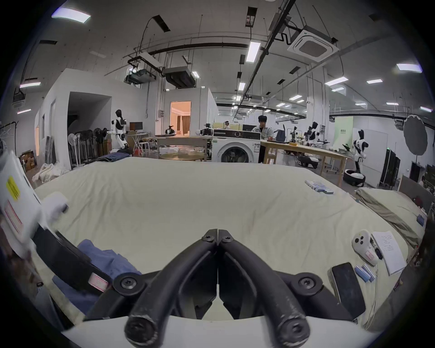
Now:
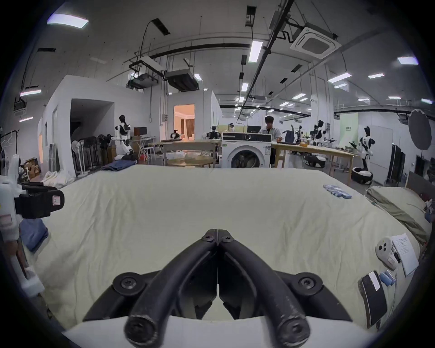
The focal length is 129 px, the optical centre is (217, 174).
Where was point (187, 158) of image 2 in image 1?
[180, 153]
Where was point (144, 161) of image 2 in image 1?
[139, 155]
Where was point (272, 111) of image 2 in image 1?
[269, 111]
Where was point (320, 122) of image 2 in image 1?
[314, 123]
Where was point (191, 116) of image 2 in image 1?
[187, 113]
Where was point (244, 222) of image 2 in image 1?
[218, 206]
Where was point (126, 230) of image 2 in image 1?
[116, 208]
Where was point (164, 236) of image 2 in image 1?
[148, 213]
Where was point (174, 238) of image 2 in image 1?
[155, 214]
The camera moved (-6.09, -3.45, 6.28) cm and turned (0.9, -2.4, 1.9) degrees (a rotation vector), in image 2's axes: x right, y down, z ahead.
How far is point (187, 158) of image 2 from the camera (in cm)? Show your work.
Same point in image 1: (180, 153)
Lens distortion: small
Without the rotation = (180, 153) rotated by (-0.9, 2.4, -1.9) degrees = (185, 156)
Parallax in x = 185 - 187 = -2 px, too small to triangulate
Depth ≈ 205.2 cm
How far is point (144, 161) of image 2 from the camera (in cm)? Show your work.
Same point in image 1: (139, 155)
Lens distortion: too large to triangulate
Depth ≈ 405.5 cm
